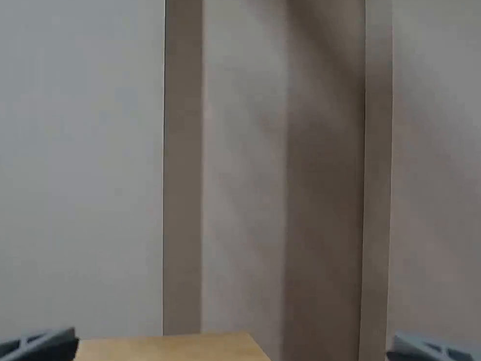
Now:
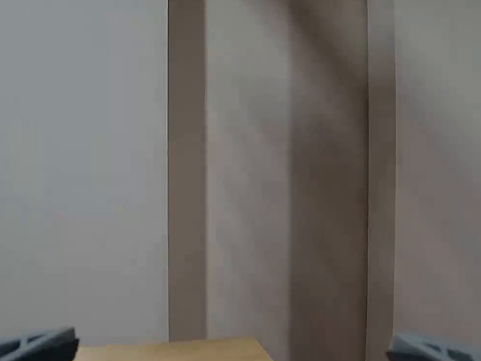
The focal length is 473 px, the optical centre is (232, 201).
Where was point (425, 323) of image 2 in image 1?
[419, 320]
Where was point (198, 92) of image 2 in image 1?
[195, 87]
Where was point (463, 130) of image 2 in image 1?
[459, 128]
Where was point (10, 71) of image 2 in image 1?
[6, 63]
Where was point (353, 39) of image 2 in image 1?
[350, 36]
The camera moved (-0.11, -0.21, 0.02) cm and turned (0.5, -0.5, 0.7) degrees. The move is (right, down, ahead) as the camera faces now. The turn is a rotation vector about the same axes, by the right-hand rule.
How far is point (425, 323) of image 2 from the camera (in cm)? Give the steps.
Same point in image 1: (419, 320)
Lens distortion: too large to triangulate
Depth ≈ 167.6 cm
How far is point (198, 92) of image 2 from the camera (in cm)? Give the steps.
Same point in image 1: (195, 87)
Lens distortion: small
Without the rotation = (195, 87) rotated by (-0.5, 0.5, -0.7) degrees = (198, 92)
Disparity in x = 198 − 198 = 0 px, too small to triangulate
Depth ≈ 162.7 cm
